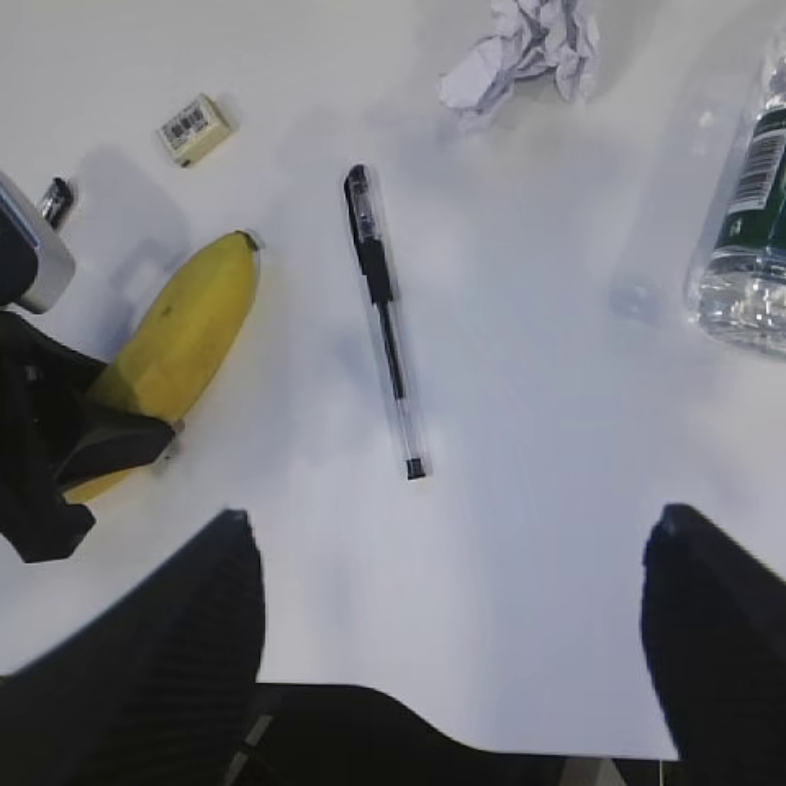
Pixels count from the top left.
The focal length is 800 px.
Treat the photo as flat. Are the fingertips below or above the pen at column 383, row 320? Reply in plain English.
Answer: In the photo, the fingertips are below the pen at column 383, row 320.
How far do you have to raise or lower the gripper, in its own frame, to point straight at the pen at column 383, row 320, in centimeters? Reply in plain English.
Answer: The up/down offset of the pen at column 383, row 320 from the tool axis, in gripper coordinates, is 6.4 cm down.
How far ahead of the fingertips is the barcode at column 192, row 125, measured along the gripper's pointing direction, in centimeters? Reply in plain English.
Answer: Along the tool axis, the barcode at column 192, row 125 sits beyond the tool tip by 32.4 cm.
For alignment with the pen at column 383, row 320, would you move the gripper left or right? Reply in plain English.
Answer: To reach the pen at column 383, row 320, the hand has to go left.
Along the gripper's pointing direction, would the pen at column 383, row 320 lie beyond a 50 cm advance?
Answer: No.
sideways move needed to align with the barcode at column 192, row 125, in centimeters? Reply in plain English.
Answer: The left/right gap between the gripper fingers and the barcode at column 192, row 125 measures 12.2 cm left.
